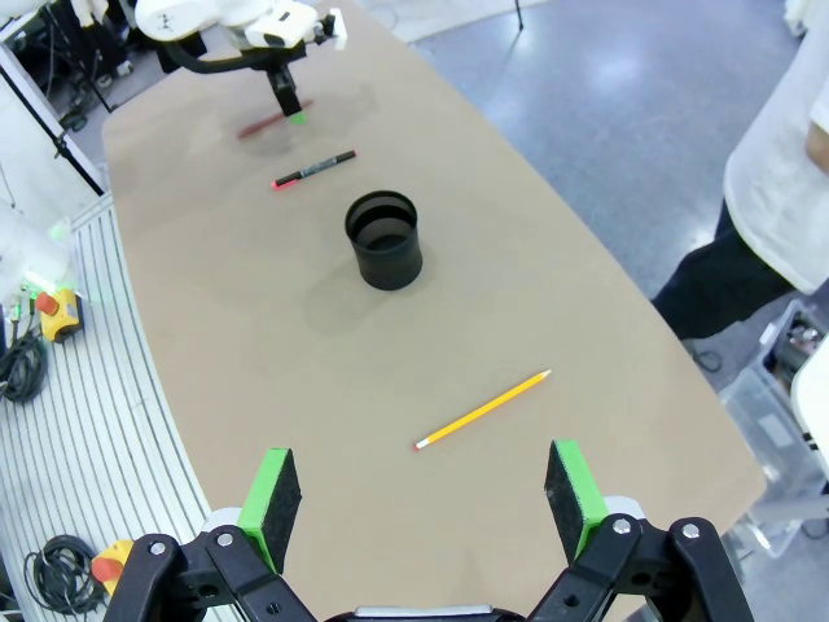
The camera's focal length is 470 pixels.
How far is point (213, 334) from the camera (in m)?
0.587
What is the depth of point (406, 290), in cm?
58.9
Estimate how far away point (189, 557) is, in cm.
9.4
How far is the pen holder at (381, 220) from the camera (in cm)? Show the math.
Physical span ≈ 11.8 cm
Edges: (377, 192), (388, 289)
Span in the image = √((388 − 377)² + (289 − 192)²) = 98 px
Depth = focal length × physical span / span in the image = 470 × 11.8 / 98 = 56.6 cm
